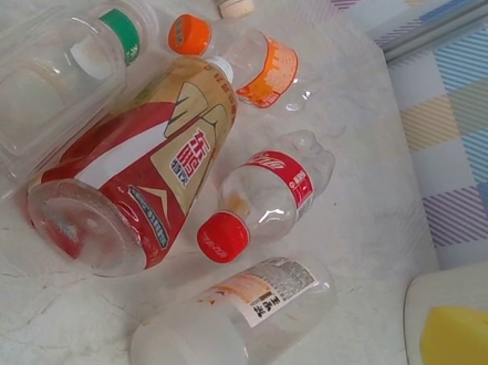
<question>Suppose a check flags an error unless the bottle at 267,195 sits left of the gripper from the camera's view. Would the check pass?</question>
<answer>no</answer>
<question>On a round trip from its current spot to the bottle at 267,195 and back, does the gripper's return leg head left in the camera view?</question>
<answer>yes</answer>
